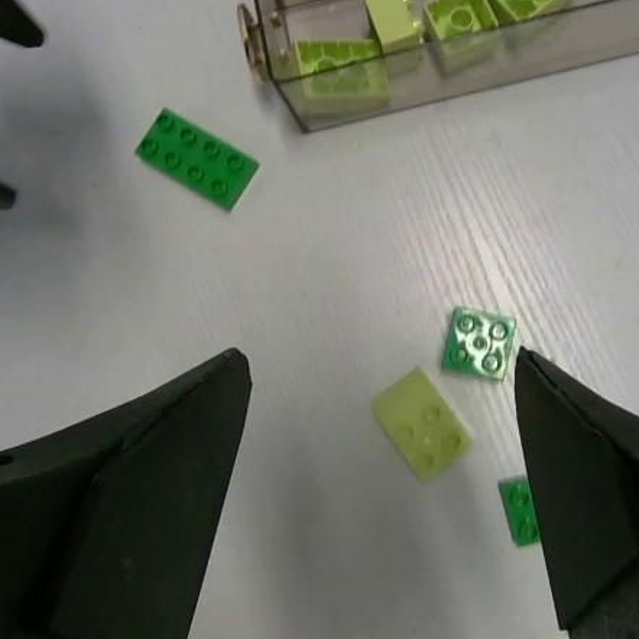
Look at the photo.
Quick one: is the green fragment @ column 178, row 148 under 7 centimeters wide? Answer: yep
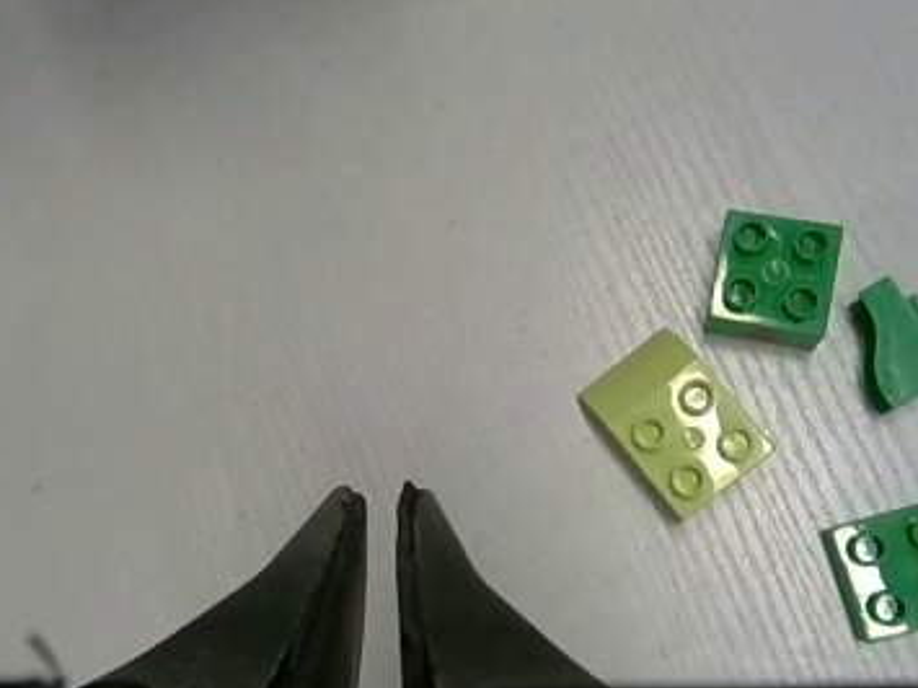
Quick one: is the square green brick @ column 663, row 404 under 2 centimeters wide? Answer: nope
